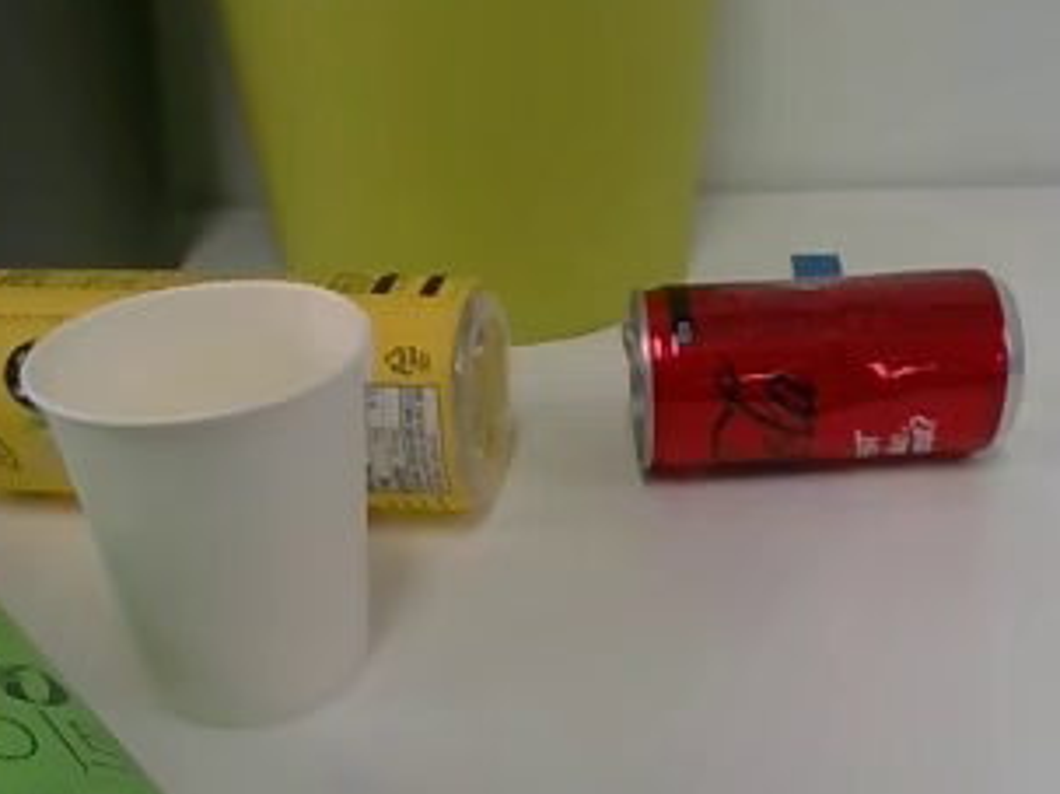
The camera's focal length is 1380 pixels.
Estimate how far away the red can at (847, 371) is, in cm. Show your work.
Actual span ≈ 10.7 cm
Endpoints: (629, 387), (1020, 360)
Apparent span = sqrt((1020 - 629)^2 + (387 - 360)^2) = 392 px
Distance from the camera = focal length * actual span / apparent span = 1380 * 10.7 / 392 = 37.7 cm
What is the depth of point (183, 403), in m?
0.312
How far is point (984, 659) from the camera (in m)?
0.320
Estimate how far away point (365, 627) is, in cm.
32.4
